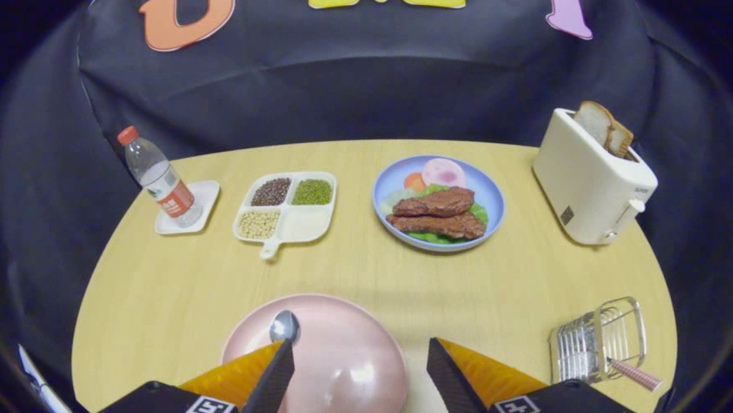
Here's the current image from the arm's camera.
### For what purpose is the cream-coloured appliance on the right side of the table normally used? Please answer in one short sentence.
It is normally used to toast slices of bread.

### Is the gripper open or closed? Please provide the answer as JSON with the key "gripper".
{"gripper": "open"}

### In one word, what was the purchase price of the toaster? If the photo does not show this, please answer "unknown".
Unknown

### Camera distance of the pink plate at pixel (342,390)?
21.1cm

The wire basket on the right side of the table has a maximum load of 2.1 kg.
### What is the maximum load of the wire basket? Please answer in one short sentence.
The maximum load of the wire basket is 2.1 kg.

